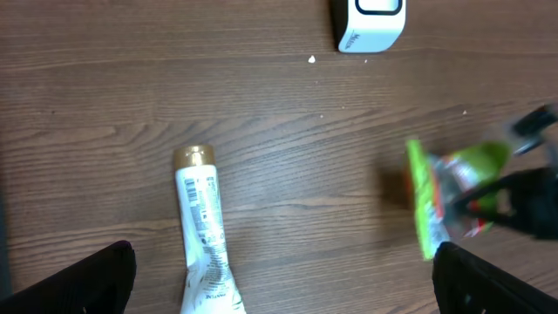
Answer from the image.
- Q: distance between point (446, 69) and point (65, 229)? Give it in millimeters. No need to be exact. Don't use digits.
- six hundred millimetres
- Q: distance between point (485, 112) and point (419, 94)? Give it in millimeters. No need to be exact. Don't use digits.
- one hundred twenty-six millimetres
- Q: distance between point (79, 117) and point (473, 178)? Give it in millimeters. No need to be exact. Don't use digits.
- four hundred ninety-six millimetres
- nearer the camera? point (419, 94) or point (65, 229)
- point (65, 229)
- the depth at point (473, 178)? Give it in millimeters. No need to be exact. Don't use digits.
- three hundred forty-seven millimetres
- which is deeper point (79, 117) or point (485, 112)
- point (485, 112)
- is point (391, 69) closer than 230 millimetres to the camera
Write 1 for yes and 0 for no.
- 0
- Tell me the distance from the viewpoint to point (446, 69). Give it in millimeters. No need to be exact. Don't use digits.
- four hundred seventy-six millimetres
